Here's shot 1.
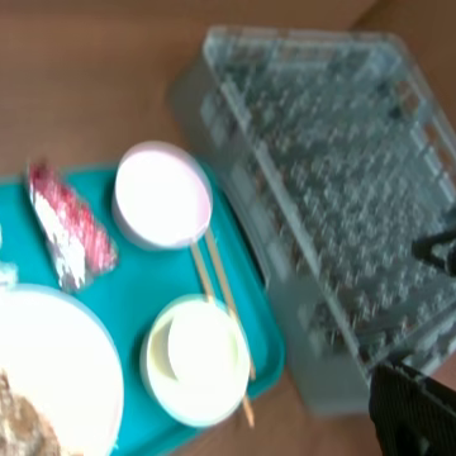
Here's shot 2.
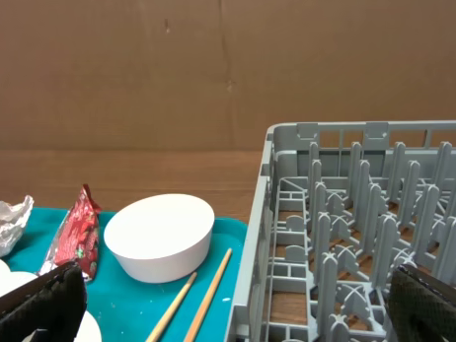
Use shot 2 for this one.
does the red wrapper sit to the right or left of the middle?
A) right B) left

B

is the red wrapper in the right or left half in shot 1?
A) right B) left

B

